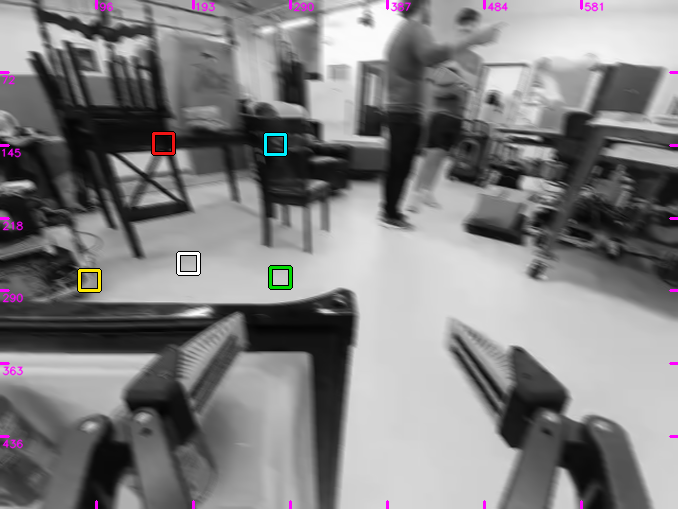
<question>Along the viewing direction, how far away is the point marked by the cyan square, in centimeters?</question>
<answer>165 cm.</answer>
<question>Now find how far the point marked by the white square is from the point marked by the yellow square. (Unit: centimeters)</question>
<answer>49 cm.</answer>
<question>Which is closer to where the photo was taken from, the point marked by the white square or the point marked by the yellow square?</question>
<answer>The point marked by the yellow square.</answer>
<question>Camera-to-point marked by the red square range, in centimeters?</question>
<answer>157 cm.</answer>
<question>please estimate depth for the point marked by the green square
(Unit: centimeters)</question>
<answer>163 cm.</answer>
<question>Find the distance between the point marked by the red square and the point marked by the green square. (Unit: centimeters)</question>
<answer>112 cm.</answer>
